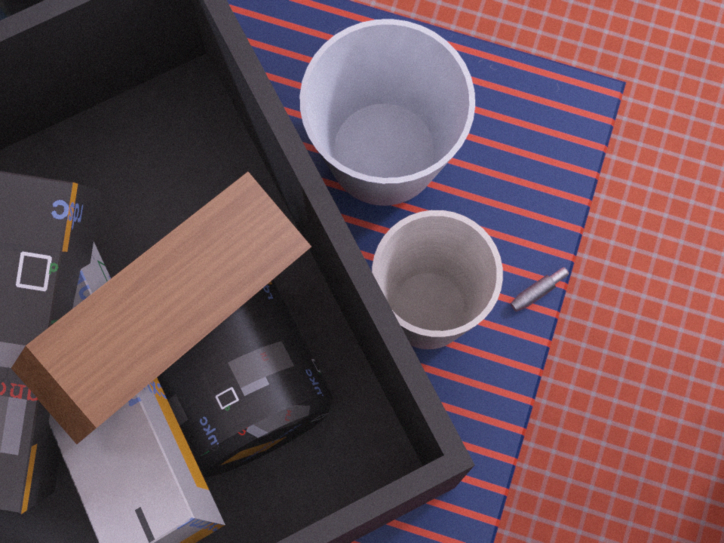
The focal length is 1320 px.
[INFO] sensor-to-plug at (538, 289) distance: 0.734 m
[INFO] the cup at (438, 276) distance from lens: 0.741 m
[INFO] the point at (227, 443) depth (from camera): 0.641 m
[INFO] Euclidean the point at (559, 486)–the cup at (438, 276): 0.724 m
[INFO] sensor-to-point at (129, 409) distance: 0.615 m
